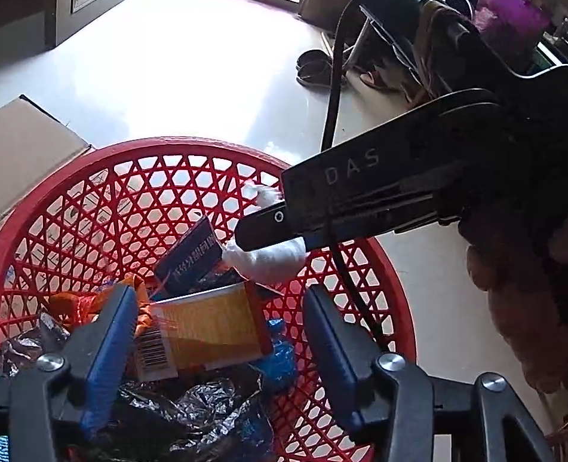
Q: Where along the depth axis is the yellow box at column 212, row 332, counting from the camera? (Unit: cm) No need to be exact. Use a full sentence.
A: Seen from the camera, the yellow box at column 212, row 332 lies at a depth of 20 cm.
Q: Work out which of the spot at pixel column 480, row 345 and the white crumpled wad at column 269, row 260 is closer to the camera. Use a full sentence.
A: Between the spot at pixel column 480, row 345 and the white crumpled wad at column 269, row 260, the lens is nearest to the white crumpled wad at column 269, row 260.
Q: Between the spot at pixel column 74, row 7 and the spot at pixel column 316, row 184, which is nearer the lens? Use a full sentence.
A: Of the spot at pixel column 316, row 184 and the spot at pixel column 74, row 7, nearest the camera position is the spot at pixel column 316, row 184.
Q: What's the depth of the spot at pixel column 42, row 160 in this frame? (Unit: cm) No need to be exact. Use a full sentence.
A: The distance from the camera to the spot at pixel column 42, row 160 comes out to 31 cm.
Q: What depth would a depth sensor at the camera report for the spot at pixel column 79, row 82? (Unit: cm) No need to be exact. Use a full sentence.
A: The spot at pixel column 79, row 82 lies at roughly 98 cm from the camera.
